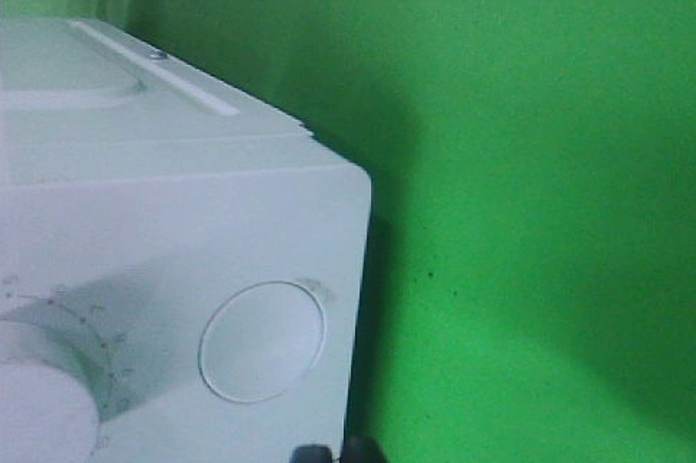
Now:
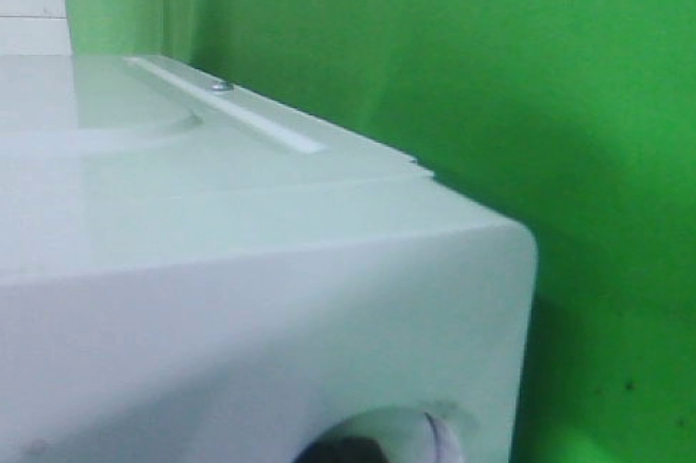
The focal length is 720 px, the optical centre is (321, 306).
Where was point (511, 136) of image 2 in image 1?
[369, 108]
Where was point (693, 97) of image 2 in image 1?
[466, 93]
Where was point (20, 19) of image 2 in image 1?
out of view
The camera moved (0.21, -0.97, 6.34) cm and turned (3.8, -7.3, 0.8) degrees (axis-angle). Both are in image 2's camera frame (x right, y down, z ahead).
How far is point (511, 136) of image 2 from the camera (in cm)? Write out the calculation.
Match in image 1: (369, 108)
Lens distortion: small
With the camera's turn undone = (369, 108) rotated by (-3.8, 7.3, -0.8) degrees = (458, 154)
Shift in x = 458 - 511 = -53 px
Pixels from centre = 458 - 321 = 137 px
Depth = (focal length * move right - pixels from centre * move ahead) / shift = (720 * 0.21 - 137 * 6.34) / (-53) = (151.2 - 868.58) / (-53) = -717.38 / (-53) = 13.5 cm
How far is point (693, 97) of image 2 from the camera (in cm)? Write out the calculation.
Match in image 1: (466, 93)
Lens distortion: small
With the camera's turn undone = (466, 93) rotated by (-3.8, 7.3, -0.8) degrees = (558, 135)
Shift in x = 558 - 693 = -135 px
Pixels from centre = 558 - 321 = 237 px
Depth = (focal length * move right - pixels from centre * move ahead) / shift = (720 * 0.21 - 237 * 6.34) / (-135) = (151.2 - 1502.58) / (-135) = -1351.38 / (-135) = 10.0 cm
